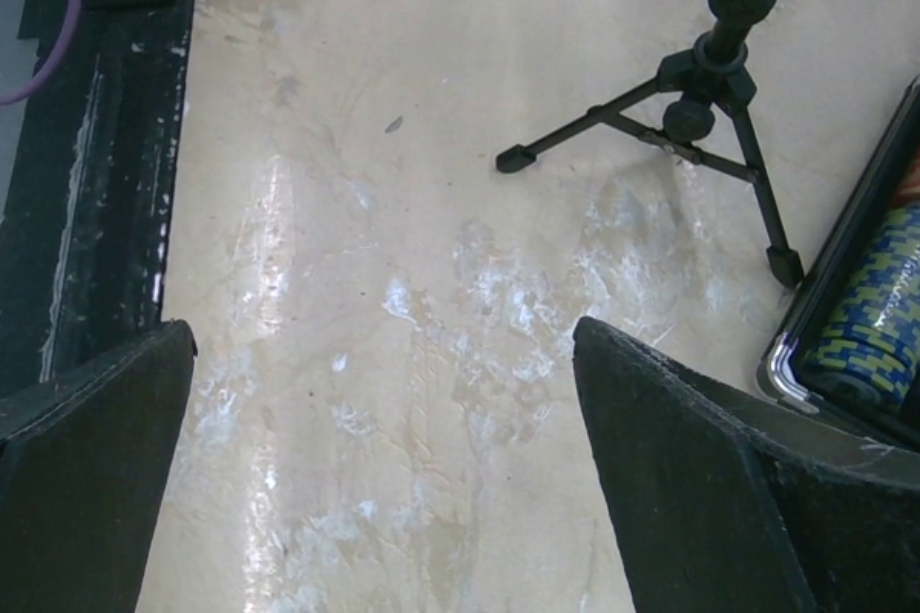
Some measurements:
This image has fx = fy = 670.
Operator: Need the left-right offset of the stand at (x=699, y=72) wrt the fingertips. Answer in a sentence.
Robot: It's 6 in to the right.
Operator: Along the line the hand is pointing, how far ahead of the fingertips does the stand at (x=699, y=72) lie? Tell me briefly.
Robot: Looks like 7 in.
